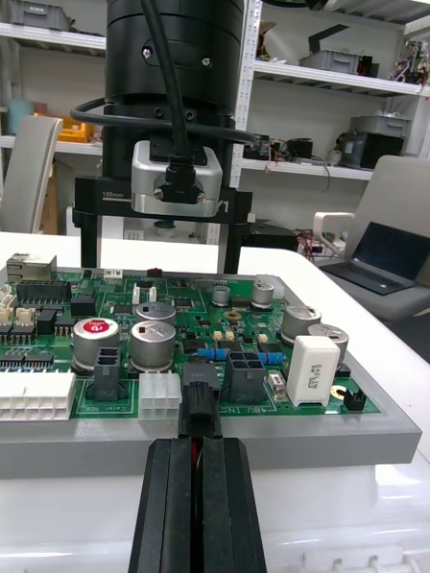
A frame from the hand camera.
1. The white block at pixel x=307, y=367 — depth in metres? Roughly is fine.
0.14 m
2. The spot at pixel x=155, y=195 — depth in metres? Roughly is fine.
0.15 m
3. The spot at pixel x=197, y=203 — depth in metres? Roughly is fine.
0.16 m
